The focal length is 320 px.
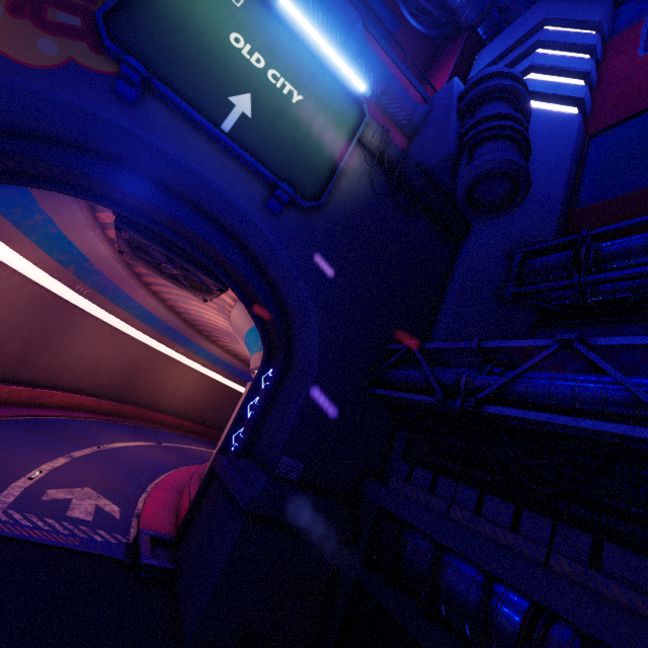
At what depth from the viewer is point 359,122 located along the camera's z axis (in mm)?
12883

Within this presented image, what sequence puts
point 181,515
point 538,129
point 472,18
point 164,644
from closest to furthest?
point 164,644, point 181,515, point 538,129, point 472,18

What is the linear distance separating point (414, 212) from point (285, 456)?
11198 millimetres

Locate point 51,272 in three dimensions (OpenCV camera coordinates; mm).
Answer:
(-16870, -3161, 20031)

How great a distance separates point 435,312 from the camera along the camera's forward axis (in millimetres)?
15227

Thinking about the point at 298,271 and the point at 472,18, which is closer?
the point at 298,271

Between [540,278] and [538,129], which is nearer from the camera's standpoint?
[540,278]

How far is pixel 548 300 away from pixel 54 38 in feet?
60.4

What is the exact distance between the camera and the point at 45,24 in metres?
8.47

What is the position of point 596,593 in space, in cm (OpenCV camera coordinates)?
(528, 522, 627)

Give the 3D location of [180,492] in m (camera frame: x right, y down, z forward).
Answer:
(-8.76, 10.31, 19.81)

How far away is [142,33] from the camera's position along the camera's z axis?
905 centimetres

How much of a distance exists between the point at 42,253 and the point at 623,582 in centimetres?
2610

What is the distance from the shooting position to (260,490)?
10.0 m

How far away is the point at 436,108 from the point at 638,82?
34.5 ft

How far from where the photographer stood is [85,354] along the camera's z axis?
90.4ft

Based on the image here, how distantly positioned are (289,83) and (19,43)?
7.31m

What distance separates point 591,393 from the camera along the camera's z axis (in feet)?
22.4

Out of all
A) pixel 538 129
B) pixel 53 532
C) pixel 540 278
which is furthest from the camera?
pixel 538 129

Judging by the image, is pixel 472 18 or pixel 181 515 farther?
pixel 472 18

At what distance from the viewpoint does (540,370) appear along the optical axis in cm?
1271

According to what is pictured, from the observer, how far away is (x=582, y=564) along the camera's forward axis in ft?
21.9

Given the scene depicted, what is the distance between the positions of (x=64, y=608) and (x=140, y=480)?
11.8 m
